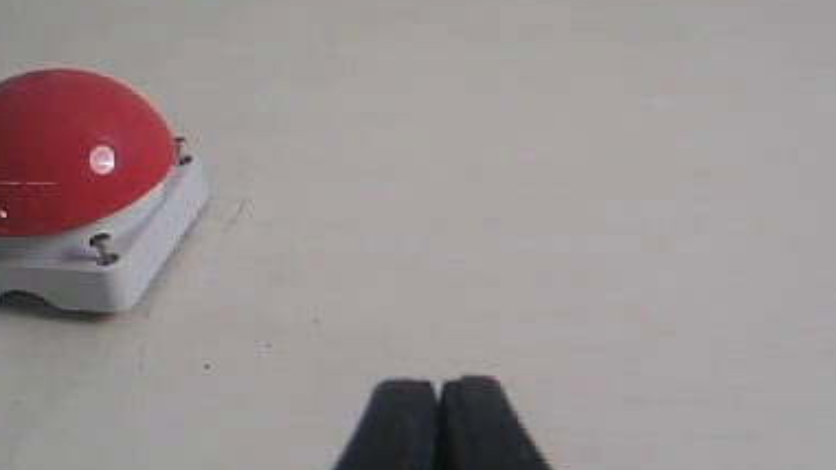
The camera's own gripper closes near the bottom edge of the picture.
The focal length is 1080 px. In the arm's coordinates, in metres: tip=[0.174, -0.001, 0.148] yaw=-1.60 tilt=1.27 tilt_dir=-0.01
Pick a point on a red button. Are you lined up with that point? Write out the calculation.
Red button: pixel (51, 150)
Spot straight below the gripper: below the image
Error right in the image ≈ -0.143 m
Error up in the image ≈ 0.242 m
Image right, in the arm's axes = (cos(yaw), sin(yaw)) = (cos(-1.60), sin(-1.60)) = (-0.029, -1.000)
Image up, in the arm's axes = (-sin(yaw), cos(yaw)) = (1.000, -0.029)
Move = error right * image right + error up * image up = -0.143 * (-0.029, -1.000) + 0.242 * (1.000, -0.029) = (0.246, 0.136) m
New position = tip + move = (0.174, -0.001) + (0.246, 0.136) = (0.420, 0.135) m
Length of the move = sqrt(0.246^2 + 0.136^2) = 0.281 m
Lined up (within 0.02 m)? 0.281 >= 0.02, so no
